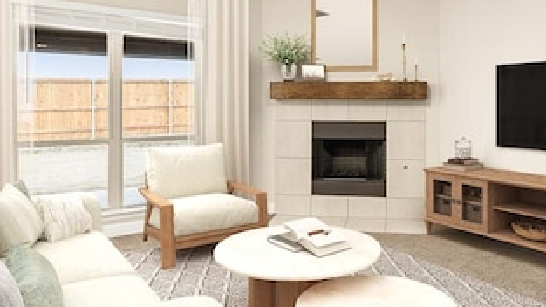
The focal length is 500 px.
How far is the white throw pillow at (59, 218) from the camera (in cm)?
293.6
